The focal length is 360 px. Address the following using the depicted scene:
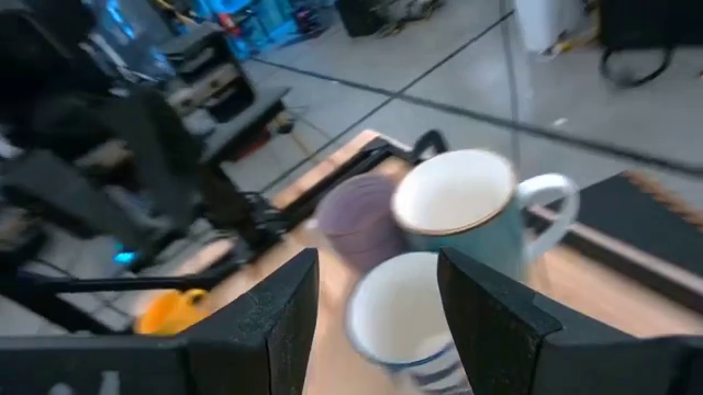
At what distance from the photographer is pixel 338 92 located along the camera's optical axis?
3.82 m

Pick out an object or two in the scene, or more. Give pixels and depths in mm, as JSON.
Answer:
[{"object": "teal-and-white mug", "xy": [472, 209], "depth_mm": 251}, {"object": "white blue-striped mug", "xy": [401, 313], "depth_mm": 237}]

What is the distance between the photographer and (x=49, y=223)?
0.19 metres

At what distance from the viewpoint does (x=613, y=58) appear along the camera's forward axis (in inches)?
80.84

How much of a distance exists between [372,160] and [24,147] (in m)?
0.71

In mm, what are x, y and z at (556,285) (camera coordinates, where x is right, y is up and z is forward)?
(268, -111, 455)

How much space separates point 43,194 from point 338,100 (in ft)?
11.88

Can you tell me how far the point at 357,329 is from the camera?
9.30 inches

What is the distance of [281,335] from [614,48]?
2.65m

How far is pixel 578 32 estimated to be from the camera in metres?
2.47

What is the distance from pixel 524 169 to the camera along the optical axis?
177.5 centimetres

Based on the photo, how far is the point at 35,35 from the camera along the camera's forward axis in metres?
0.16

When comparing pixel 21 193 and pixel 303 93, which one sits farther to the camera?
pixel 303 93

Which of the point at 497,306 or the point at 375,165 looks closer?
the point at 497,306

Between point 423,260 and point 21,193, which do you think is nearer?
point 21,193

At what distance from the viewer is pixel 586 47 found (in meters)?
2.33

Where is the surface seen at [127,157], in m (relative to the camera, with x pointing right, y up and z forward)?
(-0.118, 0.023, 0.189)

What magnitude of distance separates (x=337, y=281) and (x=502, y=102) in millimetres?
2095
